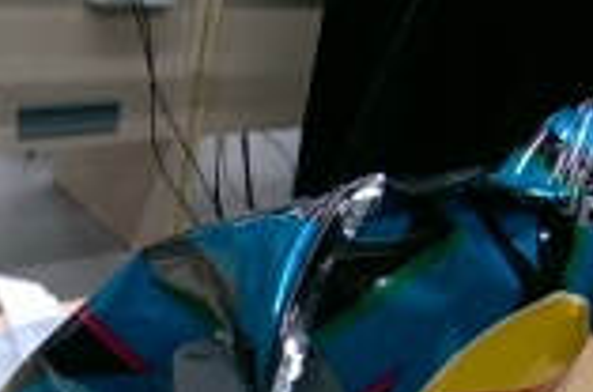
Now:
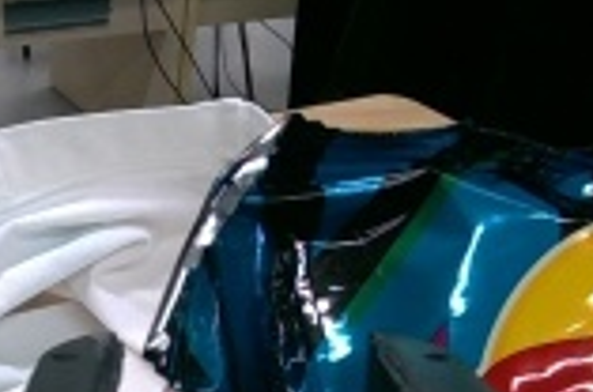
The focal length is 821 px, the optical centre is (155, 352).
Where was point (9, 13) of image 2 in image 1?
[22, 119]
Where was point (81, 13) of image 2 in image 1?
[90, 121]
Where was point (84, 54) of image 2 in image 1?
[89, 157]
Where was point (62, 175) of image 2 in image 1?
hidden
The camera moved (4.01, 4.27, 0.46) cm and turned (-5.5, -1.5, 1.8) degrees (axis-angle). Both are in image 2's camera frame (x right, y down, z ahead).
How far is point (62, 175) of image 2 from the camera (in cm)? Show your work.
In image 1: hidden, so can't triangulate
Estimated depth ≈ 35.2 cm
